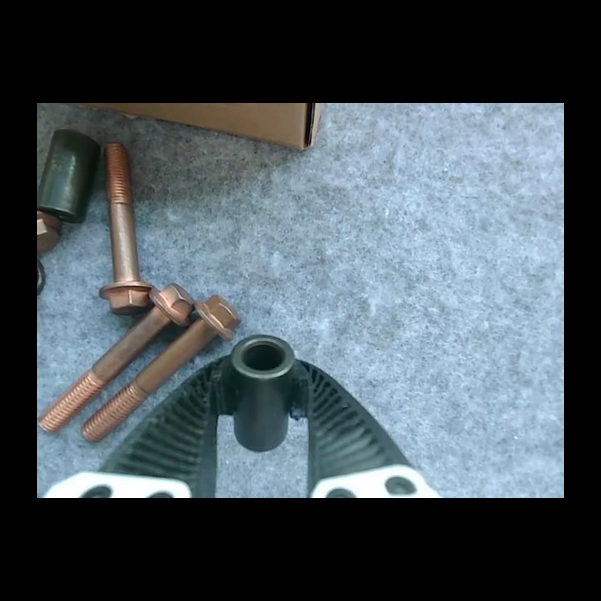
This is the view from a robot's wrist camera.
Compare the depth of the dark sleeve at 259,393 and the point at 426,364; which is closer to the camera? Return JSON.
{"value": "dark sleeve at 259,393"}
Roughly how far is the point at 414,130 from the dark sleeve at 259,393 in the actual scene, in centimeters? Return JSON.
{"value_cm": 13.4}
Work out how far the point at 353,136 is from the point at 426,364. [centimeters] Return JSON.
{"value_cm": 10.4}
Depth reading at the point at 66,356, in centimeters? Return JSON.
{"value_cm": 15.4}
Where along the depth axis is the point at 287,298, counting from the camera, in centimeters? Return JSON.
{"value_cm": 15.6}
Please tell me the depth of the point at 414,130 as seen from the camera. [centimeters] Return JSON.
{"value_cm": 16.7}
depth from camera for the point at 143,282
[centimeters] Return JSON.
{"value_cm": 14.8}
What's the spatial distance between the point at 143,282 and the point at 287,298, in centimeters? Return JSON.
{"value_cm": 5.8}
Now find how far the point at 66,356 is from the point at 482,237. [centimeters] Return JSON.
{"value_cm": 18.0}
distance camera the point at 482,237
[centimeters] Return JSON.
{"value_cm": 15.9}
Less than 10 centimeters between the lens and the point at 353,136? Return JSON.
{"value": false}
